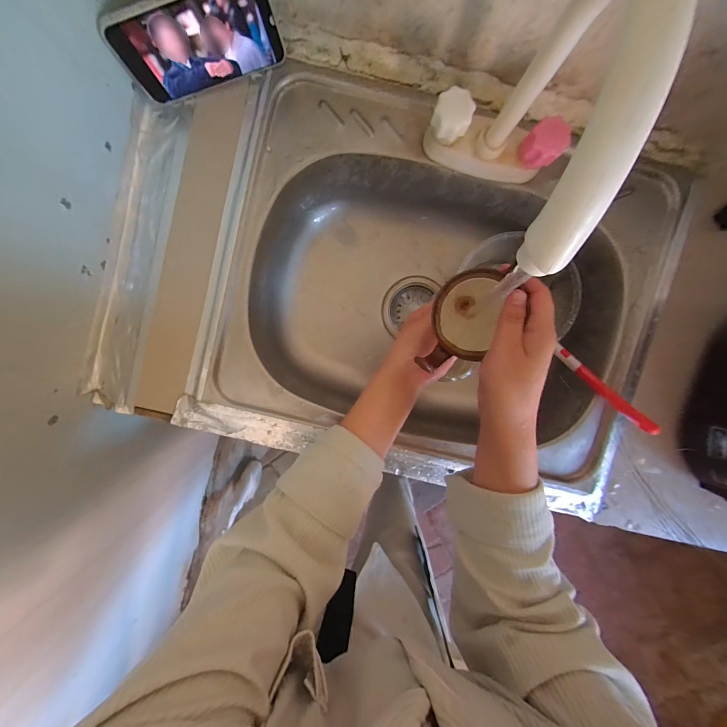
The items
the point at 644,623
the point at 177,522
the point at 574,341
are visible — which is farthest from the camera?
the point at 644,623

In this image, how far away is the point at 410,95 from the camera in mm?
350

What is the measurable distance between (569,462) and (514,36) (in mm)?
464

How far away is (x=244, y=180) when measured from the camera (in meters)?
0.351

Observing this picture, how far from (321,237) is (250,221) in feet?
0.420

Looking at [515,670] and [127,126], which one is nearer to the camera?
[515,670]

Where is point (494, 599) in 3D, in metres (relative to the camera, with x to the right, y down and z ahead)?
(0.108, 0.194, 0.252)

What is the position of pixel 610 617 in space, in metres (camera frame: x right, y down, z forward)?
(0.959, 0.986, 1.189)

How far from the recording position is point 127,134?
33.8 centimetres

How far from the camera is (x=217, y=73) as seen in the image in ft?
1.089

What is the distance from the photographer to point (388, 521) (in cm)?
58.9

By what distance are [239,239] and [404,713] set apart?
41.4 cm

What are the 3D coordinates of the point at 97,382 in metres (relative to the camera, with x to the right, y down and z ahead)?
(-0.326, 0.023, 0.375)

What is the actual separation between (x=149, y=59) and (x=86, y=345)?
30.6 centimetres

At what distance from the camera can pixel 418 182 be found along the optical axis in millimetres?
399

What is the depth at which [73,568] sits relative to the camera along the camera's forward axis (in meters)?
0.421

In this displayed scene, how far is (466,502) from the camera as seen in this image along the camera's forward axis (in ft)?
0.934

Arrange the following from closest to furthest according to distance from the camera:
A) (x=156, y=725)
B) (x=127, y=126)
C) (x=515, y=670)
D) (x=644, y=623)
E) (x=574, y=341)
(x=156, y=725)
(x=515, y=670)
(x=127, y=126)
(x=574, y=341)
(x=644, y=623)

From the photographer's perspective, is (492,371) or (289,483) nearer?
(492,371)

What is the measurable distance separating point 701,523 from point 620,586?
1.036 meters

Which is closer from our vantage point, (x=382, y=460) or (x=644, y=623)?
(x=382, y=460)

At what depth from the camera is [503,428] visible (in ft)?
0.808

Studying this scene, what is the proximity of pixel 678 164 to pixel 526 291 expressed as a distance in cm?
31.3
